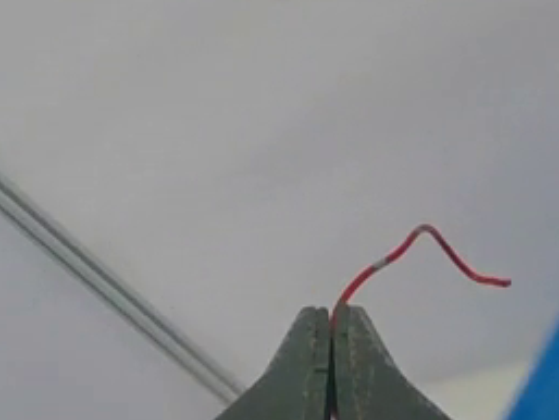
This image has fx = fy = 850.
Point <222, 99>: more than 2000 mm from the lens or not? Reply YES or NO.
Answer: NO
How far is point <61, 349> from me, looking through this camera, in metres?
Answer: 1.078 m
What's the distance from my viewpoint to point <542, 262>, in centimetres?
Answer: 87.0 cm
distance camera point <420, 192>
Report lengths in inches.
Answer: 34.0 in
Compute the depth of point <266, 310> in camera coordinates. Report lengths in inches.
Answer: 42.5 in
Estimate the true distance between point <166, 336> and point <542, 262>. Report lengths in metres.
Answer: 0.537 m
